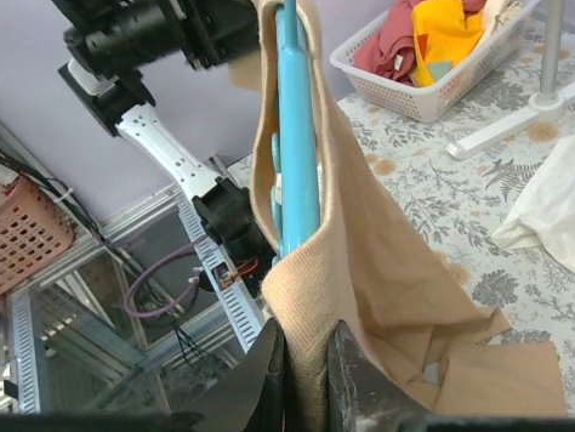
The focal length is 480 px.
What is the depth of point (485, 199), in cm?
74.2
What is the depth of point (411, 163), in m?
0.837
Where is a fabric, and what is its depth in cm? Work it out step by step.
Location: (447, 35)
Edges: (416, 42), (477, 42)
Size in the image = 477 - 416 = 61 px
True size ≈ 11.2 cm
Distance = focal length * true size / size in the image = 480 * 11.2 / 61 = 88.1 cm
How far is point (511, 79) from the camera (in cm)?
88.8
